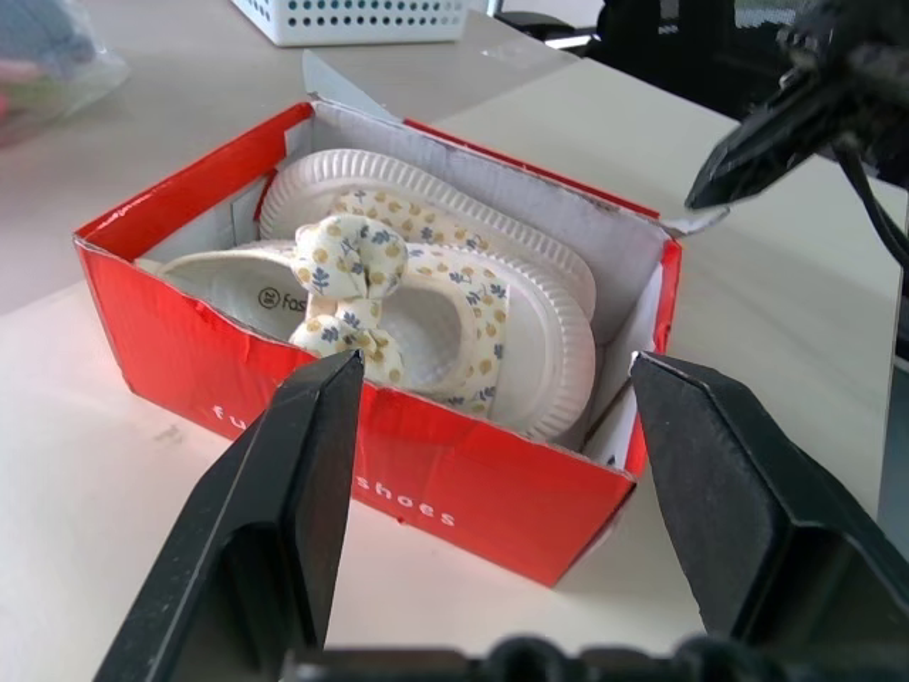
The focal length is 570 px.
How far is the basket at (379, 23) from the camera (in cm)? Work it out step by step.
Physical size ≈ 18.5 cm
Edge pixels: (254, 23), (465, 23)
Size in the image = 465 - 254 = 211 px
Depth = focal length · physical size / size in the image = 570 · 18.5 / 211 = 50.0 cm
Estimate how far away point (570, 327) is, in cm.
17.6
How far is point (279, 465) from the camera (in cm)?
6.6
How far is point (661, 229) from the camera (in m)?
0.23
